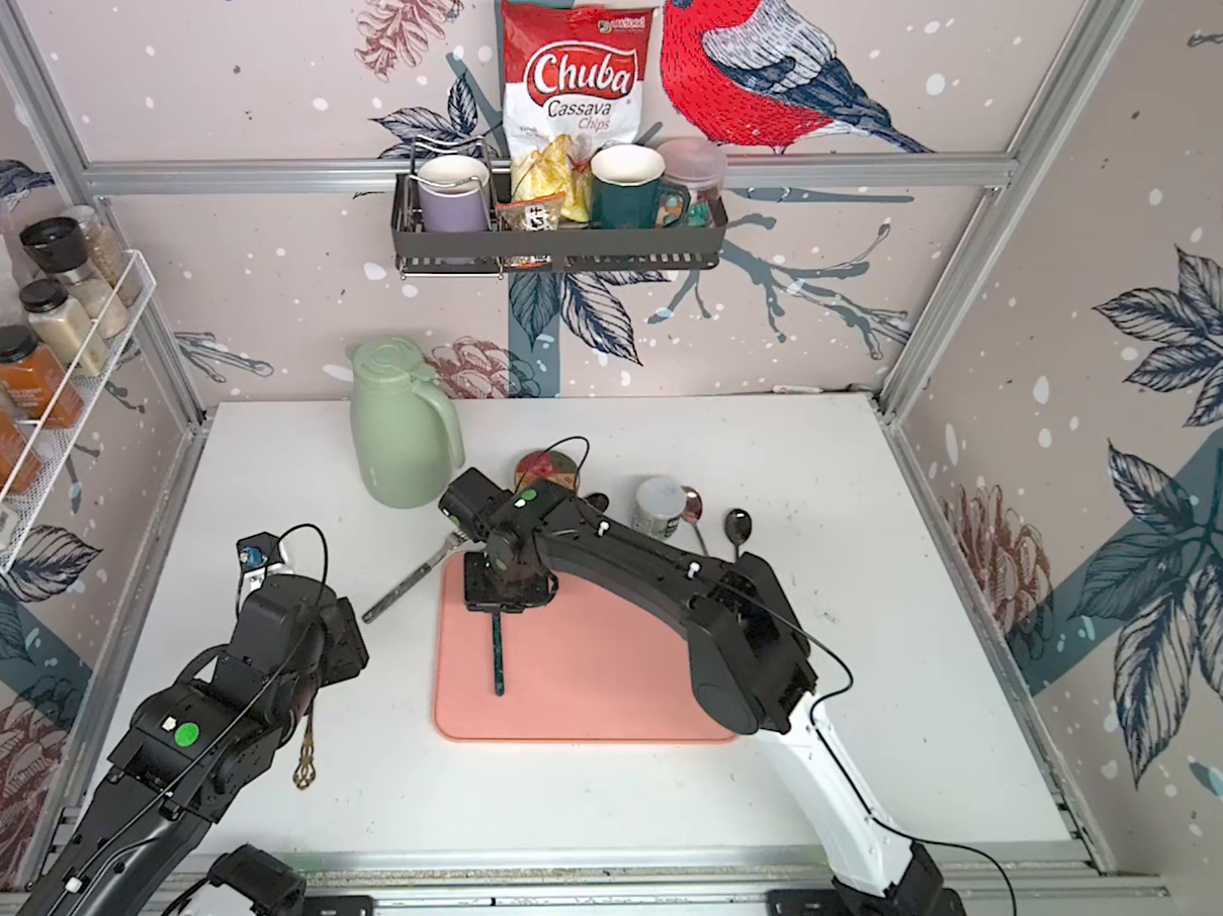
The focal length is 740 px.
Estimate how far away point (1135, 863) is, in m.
0.812
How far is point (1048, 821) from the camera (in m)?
0.829
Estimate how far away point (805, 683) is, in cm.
62.4
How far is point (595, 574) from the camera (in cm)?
67.8
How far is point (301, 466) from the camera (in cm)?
116.4
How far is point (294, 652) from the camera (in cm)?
54.0
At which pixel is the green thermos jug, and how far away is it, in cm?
(405, 423), 96.7 cm
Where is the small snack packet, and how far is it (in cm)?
(544, 212), 85.9 cm
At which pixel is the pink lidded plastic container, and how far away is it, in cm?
(701, 165), 86.1 cm
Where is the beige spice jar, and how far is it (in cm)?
(60, 322), 77.1 cm
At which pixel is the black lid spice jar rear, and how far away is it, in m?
(57, 244), 0.798 m
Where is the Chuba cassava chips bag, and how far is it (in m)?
(578, 77), 0.806 m
